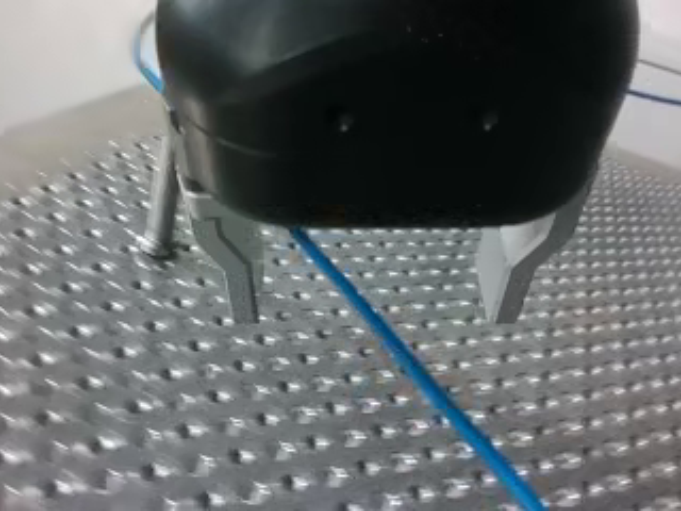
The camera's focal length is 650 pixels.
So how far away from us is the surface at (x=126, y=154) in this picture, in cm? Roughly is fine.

I'd estimate 38 cm.

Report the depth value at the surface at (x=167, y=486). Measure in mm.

Roughly 196 mm from the viewpoint.

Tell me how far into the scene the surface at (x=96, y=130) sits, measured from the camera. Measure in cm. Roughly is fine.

Its depth is about 39 cm.

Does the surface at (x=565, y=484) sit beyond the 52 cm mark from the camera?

No

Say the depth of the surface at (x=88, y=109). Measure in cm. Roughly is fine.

The surface at (x=88, y=109) sits about 42 cm away.

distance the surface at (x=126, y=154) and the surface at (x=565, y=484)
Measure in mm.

About 288 mm.

